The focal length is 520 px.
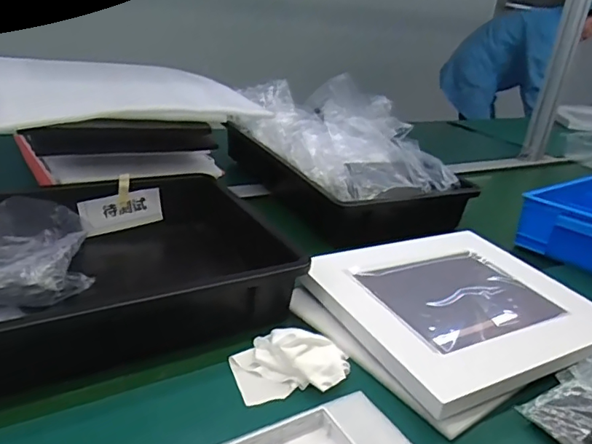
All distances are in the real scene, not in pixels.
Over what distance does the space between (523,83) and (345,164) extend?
181.1 centimetres

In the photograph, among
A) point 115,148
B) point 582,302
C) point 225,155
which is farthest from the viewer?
point 225,155

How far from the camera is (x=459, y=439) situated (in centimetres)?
43.6

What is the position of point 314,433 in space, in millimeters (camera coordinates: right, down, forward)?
(14, 166, 407)

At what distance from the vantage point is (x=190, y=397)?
0.453 metres

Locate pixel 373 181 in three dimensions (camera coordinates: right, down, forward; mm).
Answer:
(111, -58, 750)

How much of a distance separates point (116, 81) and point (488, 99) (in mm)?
1994

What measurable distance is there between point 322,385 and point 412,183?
15.95 inches

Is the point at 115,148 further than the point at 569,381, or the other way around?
the point at 115,148

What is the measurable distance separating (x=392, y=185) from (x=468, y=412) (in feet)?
1.243

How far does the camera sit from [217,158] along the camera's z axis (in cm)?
102.1

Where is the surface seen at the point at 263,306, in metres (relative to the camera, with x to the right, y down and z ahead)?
(-0.036, 0.096, 0.587)

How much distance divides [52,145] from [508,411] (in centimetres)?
64.2

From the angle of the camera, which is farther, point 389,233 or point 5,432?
point 389,233

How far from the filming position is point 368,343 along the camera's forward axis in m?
0.509

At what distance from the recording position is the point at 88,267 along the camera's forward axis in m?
0.703

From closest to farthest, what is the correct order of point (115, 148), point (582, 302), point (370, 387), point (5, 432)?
point (5, 432), point (370, 387), point (582, 302), point (115, 148)

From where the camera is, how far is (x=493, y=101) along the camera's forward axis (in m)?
2.406

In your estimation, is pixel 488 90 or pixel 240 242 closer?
pixel 240 242

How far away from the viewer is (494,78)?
2.315 meters

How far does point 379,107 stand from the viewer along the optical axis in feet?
3.284

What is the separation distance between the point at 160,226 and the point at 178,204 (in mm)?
42

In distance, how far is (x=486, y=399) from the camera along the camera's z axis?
45.1 cm
